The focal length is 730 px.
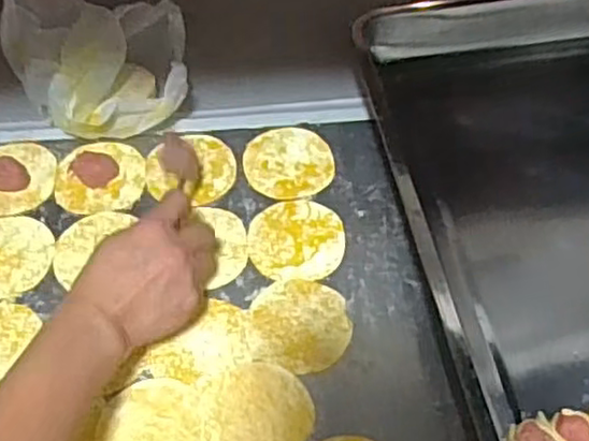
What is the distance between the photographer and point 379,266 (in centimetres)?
61.8

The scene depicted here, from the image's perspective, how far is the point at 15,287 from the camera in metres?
0.610

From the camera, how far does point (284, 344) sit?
1.888 ft

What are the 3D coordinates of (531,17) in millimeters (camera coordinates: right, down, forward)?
(242, -207, 756)

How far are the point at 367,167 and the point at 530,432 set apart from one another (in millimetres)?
284

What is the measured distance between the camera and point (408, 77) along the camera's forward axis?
29.61 inches

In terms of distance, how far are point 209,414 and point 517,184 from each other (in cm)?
35.2

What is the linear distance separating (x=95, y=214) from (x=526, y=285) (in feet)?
1.232

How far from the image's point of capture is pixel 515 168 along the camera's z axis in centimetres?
68.5

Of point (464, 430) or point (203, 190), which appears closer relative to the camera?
point (464, 430)

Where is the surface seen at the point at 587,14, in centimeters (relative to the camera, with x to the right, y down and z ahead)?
(29.6, -20.8, 74.8)

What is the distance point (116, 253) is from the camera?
0.512m

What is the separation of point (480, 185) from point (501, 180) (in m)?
0.022

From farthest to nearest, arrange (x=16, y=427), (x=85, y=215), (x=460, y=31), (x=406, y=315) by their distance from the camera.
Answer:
(x=460, y=31) → (x=85, y=215) → (x=406, y=315) → (x=16, y=427)

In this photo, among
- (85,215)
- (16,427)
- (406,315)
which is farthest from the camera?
(85,215)

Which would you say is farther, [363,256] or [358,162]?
[358,162]

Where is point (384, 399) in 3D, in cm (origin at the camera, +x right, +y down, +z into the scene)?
(6.7, 13.4, 54.8)

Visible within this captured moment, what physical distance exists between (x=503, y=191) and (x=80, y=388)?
41.7 centimetres

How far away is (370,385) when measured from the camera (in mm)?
554

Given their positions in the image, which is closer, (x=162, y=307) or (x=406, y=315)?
(x=162, y=307)

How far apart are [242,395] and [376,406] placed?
101 mm

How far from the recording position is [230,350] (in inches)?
22.59

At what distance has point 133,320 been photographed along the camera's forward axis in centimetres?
49.6
